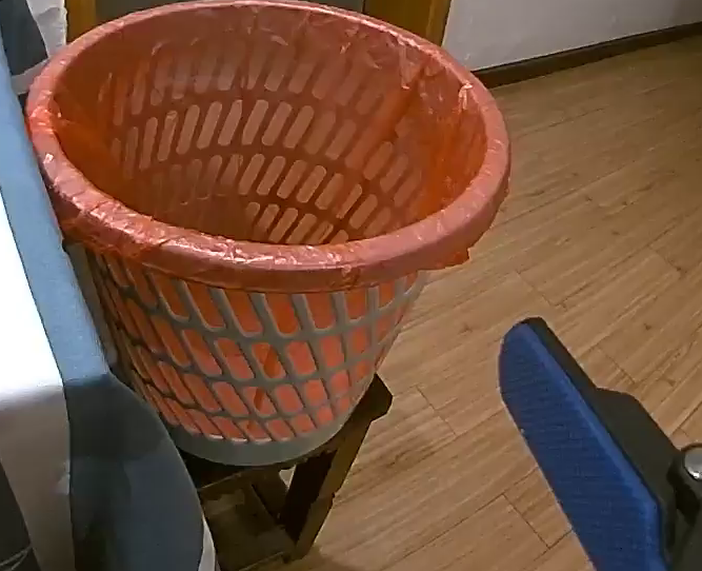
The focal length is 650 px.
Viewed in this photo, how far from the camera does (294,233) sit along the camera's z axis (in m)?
0.578

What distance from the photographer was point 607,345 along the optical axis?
1.331 meters

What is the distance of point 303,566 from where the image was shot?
0.915 metres

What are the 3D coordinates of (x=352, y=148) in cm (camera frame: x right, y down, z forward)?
(0.2, -10.9, 51.1)

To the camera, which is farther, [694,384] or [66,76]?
[694,384]

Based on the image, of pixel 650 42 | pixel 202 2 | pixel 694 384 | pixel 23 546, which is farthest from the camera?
pixel 650 42

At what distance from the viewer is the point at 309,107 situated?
1.654ft

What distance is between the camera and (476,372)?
1232 mm

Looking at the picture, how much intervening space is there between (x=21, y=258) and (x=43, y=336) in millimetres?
41

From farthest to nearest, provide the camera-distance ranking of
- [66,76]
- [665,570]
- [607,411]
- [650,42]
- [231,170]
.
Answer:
[650,42], [231,170], [66,76], [607,411], [665,570]

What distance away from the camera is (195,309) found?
0.315m

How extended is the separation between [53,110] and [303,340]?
0.612 feet

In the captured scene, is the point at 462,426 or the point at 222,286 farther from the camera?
the point at 462,426

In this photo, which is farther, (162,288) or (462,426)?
(462,426)

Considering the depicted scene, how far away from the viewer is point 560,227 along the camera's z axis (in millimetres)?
1594

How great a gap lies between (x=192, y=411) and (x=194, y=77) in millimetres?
248

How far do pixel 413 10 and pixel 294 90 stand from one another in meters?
1.353

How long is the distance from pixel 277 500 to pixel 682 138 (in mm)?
1889

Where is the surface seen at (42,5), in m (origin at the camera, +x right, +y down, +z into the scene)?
(-0.571, -0.510, 1.030)

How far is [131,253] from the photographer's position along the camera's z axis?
0.882 ft

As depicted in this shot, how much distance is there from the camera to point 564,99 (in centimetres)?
208.9

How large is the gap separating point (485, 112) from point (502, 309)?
1.020 m

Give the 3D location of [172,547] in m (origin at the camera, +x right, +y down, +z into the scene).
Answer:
(-0.076, 0.125, 0.279)
